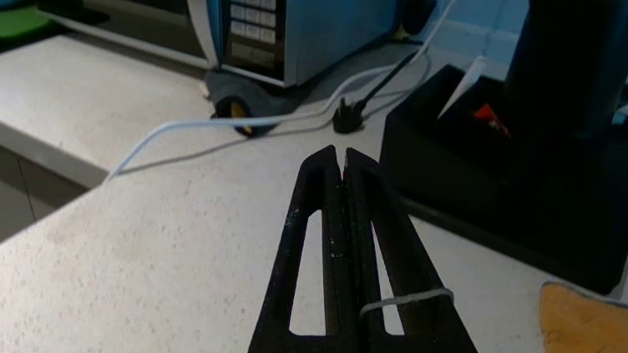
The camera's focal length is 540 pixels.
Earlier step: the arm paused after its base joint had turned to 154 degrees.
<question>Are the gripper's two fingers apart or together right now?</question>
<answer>Together, so it's closed</answer>
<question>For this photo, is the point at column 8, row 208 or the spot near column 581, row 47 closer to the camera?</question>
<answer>The spot near column 581, row 47.</answer>
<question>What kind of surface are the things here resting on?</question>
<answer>A pale speckled countertop</answer>
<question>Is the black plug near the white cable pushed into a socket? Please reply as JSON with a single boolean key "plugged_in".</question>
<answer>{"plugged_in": false}</answer>
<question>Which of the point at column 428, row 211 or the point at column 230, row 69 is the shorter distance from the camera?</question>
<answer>The point at column 428, row 211.</answer>
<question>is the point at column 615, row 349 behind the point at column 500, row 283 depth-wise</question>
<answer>No.</answer>
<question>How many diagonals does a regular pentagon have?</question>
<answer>A regular pentagon has five diagonals.</answer>
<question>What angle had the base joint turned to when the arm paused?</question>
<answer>The base joint had turned to 154 degrees.</answer>
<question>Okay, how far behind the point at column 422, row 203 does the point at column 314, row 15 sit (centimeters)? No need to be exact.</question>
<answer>16 cm.</answer>
